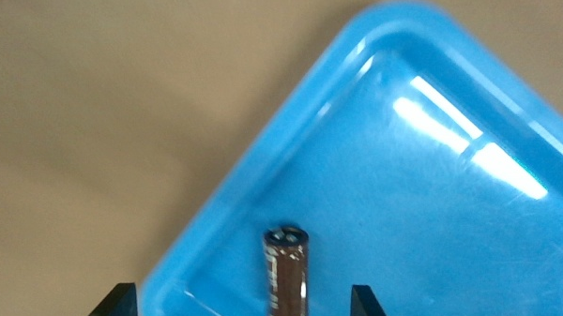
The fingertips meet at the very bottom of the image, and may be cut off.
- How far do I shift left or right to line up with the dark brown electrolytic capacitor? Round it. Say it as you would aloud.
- right: two centimetres
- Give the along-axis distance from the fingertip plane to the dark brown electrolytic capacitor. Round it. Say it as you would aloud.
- six centimetres
